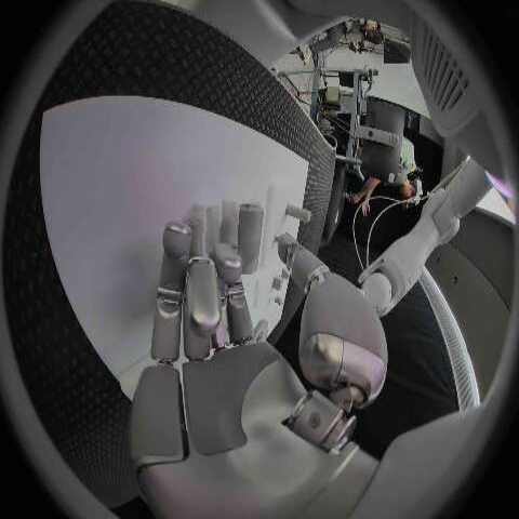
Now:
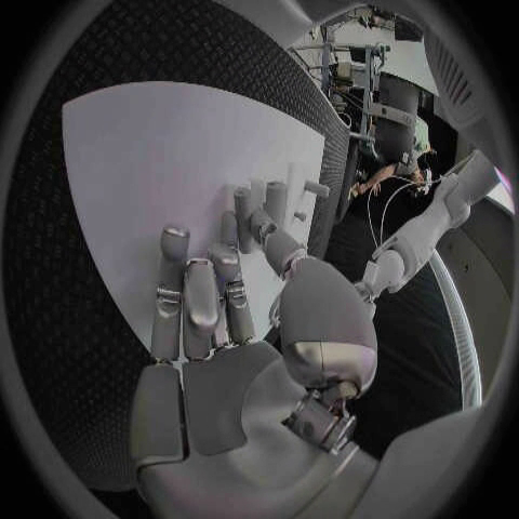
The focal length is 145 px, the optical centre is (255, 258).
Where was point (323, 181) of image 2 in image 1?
[308, 203]
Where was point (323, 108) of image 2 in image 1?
[309, 132]
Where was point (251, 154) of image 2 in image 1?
[226, 176]
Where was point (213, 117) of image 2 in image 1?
[185, 137]
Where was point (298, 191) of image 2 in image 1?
[279, 215]
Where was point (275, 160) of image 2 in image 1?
[253, 183]
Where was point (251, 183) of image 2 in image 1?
[223, 204]
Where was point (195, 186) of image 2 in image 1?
[163, 209]
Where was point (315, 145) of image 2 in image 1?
[298, 169]
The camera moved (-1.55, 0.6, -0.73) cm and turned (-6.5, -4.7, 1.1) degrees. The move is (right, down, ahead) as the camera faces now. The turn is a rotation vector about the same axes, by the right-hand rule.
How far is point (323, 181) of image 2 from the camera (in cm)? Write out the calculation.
Same point in image 1: (308, 203)
Lens distortion: too large to triangulate
Depth: about 35.0 cm
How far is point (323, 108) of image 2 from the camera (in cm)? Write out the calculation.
Same point in image 1: (309, 132)
Lens distortion: too large to triangulate
Depth: about 22.9 cm
